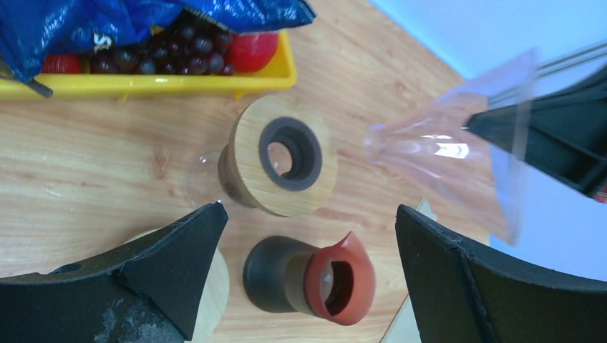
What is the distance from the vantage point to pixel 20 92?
21.8cm

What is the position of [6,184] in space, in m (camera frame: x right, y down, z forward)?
(-0.243, 0.008, 0.246)

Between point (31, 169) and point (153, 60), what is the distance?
13.9 centimetres

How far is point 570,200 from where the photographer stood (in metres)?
0.718

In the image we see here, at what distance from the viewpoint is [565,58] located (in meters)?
0.770

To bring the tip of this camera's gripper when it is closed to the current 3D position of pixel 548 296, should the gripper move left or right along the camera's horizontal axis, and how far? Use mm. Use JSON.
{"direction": "right", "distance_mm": 44}

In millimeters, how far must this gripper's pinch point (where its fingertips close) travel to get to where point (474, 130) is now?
140

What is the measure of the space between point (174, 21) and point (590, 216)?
0.887 m

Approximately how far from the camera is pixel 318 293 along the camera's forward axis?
0.266 metres

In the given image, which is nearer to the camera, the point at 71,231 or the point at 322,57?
the point at 71,231

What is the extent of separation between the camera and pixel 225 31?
29.7 centimetres

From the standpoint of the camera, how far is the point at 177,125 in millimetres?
340

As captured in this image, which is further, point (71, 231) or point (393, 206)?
point (393, 206)

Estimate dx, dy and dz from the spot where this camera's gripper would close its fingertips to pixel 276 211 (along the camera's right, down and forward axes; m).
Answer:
(-0.023, 0.010, 0.081)

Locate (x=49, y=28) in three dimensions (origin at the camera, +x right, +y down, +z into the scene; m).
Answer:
(-0.165, -0.092, 0.194)

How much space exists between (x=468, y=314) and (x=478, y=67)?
0.924 m

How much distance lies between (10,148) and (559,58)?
106.2 cm

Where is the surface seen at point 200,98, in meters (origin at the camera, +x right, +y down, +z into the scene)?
(-0.128, -0.089, 0.360)

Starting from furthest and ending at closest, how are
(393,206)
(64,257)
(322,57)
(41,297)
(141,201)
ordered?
(393,206), (322,57), (141,201), (64,257), (41,297)

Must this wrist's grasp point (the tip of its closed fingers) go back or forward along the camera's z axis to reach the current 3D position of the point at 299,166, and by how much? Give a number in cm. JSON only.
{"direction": "forward", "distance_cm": 11.8}

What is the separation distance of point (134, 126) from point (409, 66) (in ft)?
1.842

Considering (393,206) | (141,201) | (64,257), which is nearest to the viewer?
(64,257)

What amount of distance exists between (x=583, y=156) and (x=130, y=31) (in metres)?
0.336

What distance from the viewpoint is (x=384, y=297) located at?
49.8 cm

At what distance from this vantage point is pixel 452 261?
0.296ft

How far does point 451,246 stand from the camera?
94 mm
